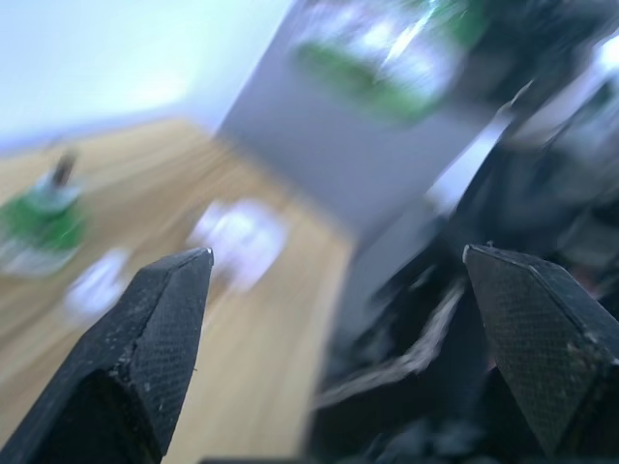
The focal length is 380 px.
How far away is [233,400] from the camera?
258mm

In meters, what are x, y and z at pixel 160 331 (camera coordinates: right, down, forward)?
(-0.027, 0.018, 0.068)

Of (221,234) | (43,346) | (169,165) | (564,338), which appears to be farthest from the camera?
(169,165)

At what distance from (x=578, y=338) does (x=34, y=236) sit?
0.887ft

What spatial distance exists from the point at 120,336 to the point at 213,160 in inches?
18.57

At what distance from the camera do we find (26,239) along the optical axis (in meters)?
0.227

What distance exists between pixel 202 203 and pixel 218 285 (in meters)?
0.118

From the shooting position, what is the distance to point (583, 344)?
61 millimetres

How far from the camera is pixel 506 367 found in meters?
0.080

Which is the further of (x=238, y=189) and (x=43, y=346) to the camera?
(x=238, y=189)

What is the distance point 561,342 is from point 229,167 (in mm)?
496

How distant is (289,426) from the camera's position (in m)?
0.271

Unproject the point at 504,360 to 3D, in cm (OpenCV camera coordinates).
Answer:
(4.1, 2.8, 8.1)

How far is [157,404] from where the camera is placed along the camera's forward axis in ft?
0.212

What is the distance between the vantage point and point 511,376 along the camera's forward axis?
0.079 m

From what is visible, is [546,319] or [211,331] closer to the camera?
[546,319]

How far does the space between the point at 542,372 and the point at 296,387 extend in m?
0.262

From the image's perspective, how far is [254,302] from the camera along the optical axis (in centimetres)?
34.8

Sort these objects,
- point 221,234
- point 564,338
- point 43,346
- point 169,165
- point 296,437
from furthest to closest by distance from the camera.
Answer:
point 169,165 > point 221,234 > point 296,437 > point 43,346 > point 564,338

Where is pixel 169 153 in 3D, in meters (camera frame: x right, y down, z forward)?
(-0.170, -0.094, 0.454)

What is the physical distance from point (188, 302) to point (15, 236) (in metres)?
0.210

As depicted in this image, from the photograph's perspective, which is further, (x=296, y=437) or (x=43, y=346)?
(x=296, y=437)

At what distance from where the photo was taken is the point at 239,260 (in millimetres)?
327
